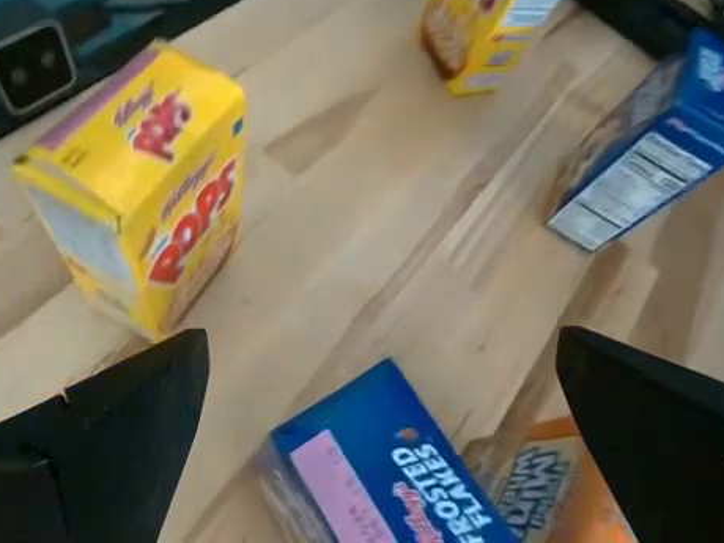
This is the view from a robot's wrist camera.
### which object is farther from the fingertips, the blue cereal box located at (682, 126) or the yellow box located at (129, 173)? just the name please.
The blue cereal box

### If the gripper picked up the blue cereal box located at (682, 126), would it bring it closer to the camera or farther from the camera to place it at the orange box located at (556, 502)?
Closer

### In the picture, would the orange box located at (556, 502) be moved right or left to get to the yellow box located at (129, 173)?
Left

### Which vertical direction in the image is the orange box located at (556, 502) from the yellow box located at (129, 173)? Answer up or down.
Down

